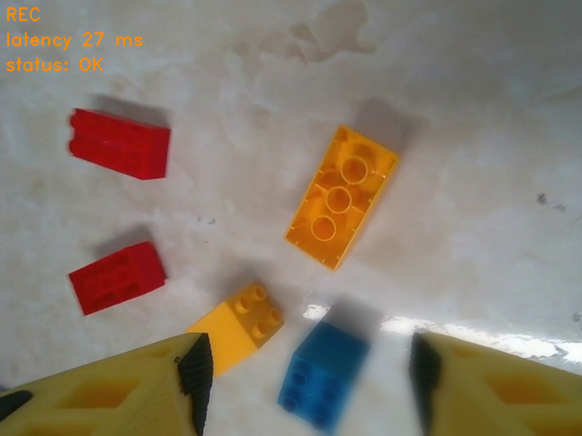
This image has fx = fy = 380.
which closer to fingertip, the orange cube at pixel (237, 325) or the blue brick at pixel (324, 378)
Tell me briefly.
Pretty sure it's the blue brick.

